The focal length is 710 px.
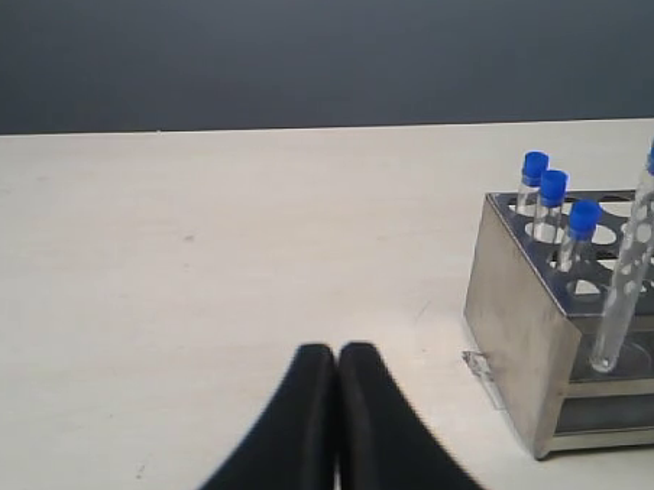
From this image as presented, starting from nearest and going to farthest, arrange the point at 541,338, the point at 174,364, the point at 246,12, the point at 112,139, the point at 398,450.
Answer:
the point at 398,450 < the point at 541,338 < the point at 174,364 < the point at 112,139 < the point at 246,12

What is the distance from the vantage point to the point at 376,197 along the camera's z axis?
1.946ft

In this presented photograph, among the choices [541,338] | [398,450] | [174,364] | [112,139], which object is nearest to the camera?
[398,450]

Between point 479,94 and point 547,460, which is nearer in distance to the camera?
point 547,460

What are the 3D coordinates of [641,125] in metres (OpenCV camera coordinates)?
(0.330, -0.126, 0.747)

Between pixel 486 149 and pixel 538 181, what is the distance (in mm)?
285

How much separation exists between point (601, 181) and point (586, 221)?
0.30 meters

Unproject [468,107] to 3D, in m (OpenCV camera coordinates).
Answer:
(0.199, -0.194, 0.995)

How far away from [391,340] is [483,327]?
5.7 cm

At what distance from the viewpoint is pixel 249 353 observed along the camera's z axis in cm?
42.3

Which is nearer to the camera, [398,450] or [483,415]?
[398,450]

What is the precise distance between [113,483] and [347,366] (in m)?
0.28

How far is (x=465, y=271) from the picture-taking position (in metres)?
0.51

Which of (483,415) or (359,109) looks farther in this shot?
(359,109)

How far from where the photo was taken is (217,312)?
1.493ft

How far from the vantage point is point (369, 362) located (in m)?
0.11

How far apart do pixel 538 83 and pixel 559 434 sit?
2.414 ft

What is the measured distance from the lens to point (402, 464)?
0.08 metres

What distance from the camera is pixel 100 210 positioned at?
56.2 cm

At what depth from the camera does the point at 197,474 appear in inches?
13.76

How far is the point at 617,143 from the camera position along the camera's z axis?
700 mm

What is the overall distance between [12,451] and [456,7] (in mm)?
763

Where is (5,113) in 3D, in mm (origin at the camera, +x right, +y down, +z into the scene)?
(-419, -172, 927)
